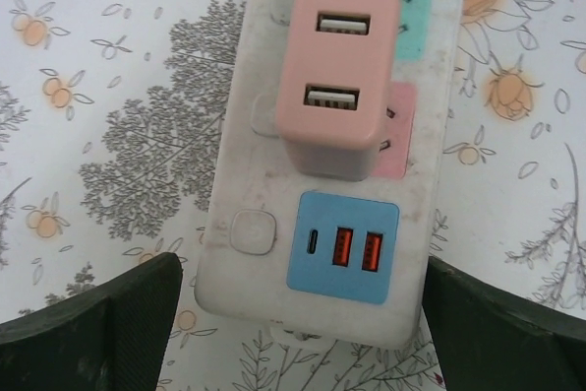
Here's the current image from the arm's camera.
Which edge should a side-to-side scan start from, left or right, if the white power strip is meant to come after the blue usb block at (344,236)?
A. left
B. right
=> B. right
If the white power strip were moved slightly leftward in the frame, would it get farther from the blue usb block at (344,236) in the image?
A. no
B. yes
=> B. yes
